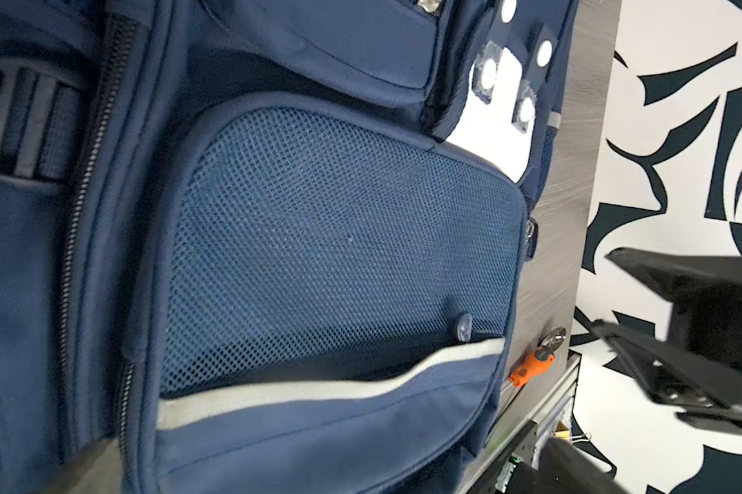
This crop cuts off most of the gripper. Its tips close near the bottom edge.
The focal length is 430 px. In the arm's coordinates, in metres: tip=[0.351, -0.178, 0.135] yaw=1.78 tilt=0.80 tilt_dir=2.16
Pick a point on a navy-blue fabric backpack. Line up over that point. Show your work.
Navy-blue fabric backpack: pixel (214, 199)
Spot straight below the gripper: (183, 368)
Gap right in the image: about 0.012 m
Gap up in the image: about 0.050 m
Image right, in the arm's axes = (cos(yaw), sin(yaw)) = (cos(1.78), sin(1.78)) = (-0.208, 0.978)
Image up, in the arm's axes = (-sin(yaw), cos(yaw)) = (-0.978, -0.208)
Move = gap right * image right + gap up * image up = 0.012 * (-0.208, 0.978) + 0.050 * (-0.978, -0.208) = (-0.051, 0.001) m
New position = tip + move = (0.351, -0.178) + (-0.051, 0.001) = (0.300, -0.177) m
Length of the move = sqrt((-0.051)^2 + 0.001^2) = 0.051 m
Lined up to begin with (within 0.02 m)? 0.051 >= 0.02, so no
